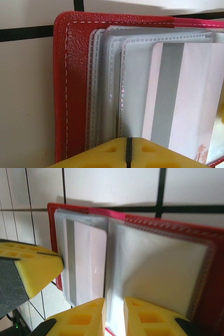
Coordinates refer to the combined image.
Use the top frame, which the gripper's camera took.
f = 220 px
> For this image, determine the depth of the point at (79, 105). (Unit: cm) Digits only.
8.2
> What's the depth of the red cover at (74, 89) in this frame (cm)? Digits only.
7.9
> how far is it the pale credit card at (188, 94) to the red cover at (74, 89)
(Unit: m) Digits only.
0.061
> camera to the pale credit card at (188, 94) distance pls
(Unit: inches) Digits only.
4.4
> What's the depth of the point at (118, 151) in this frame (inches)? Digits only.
3.1
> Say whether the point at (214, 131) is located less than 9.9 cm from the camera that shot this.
no
